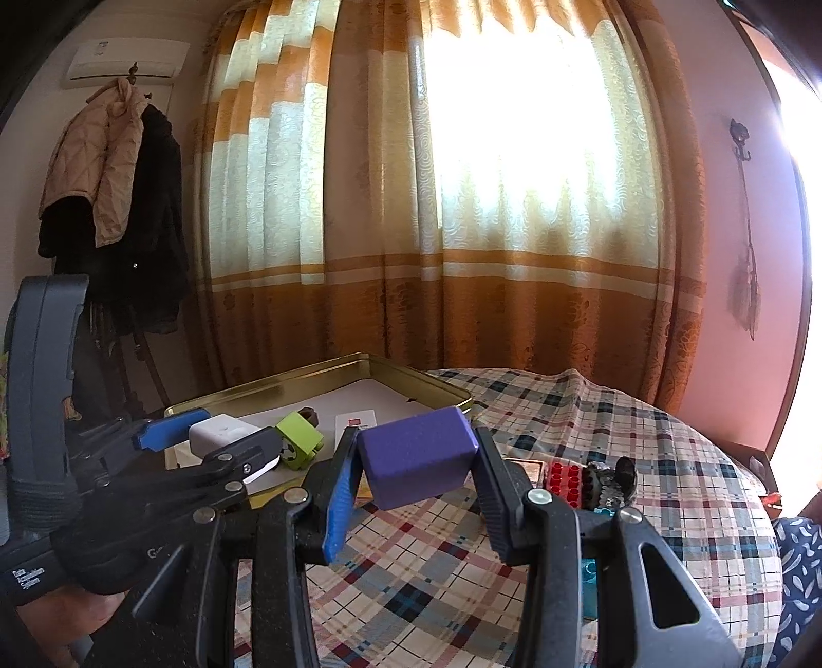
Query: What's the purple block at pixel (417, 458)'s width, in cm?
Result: About 3.7 cm.
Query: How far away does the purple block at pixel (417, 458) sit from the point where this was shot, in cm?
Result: Roughly 9.6 cm from the viewpoint.
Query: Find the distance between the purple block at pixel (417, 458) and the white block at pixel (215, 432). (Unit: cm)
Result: It's about 12.7 cm.
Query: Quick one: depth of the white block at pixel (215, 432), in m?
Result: The camera is 0.150 m from the white block at pixel (215, 432).
